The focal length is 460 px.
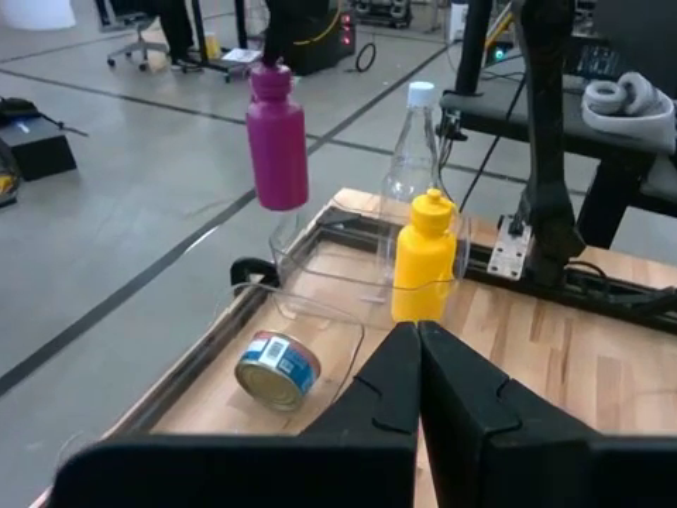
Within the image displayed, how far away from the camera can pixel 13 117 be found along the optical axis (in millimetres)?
3015

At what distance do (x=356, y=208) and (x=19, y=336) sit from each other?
5.197ft

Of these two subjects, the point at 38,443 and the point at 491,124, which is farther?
the point at 38,443

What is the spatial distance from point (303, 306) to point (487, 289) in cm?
27.5

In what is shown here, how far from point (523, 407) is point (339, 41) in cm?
520.7

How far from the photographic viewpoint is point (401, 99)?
157.73 inches

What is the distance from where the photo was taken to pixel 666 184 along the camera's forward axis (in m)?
0.823

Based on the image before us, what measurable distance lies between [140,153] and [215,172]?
0.604 m

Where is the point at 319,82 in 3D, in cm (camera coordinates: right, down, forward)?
(-17.2, -163.4, 439.3)

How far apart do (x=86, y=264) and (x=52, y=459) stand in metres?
0.998

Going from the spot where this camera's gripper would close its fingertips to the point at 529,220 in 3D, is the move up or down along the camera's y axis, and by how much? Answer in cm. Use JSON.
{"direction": "up", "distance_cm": 6.6}

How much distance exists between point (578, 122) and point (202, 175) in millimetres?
2406

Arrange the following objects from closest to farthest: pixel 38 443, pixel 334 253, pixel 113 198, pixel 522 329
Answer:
pixel 522 329 < pixel 334 253 < pixel 38 443 < pixel 113 198

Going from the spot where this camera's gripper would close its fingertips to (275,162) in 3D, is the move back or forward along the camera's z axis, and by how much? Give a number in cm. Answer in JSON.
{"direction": "forward", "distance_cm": 46.5}

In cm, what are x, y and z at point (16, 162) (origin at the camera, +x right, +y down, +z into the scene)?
(-181.5, -51.4, 272.5)

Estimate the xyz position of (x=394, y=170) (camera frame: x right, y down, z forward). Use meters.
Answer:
(0.073, -0.109, 0.592)

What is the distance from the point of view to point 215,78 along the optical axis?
4.402 meters

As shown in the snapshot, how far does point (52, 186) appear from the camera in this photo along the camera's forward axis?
273.5 cm

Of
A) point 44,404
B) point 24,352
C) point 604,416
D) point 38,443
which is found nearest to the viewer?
point 604,416

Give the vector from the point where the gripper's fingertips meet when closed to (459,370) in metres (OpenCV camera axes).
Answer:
(0.002, 0.000, -0.031)

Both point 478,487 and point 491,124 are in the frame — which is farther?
point 491,124

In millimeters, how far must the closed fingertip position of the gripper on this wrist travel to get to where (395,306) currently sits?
501

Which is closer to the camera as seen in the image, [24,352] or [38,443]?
[38,443]

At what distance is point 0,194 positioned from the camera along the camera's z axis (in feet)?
8.606

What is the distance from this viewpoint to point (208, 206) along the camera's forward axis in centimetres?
256.8

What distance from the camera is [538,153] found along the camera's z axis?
56.7cm

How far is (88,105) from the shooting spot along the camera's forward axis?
12.525ft
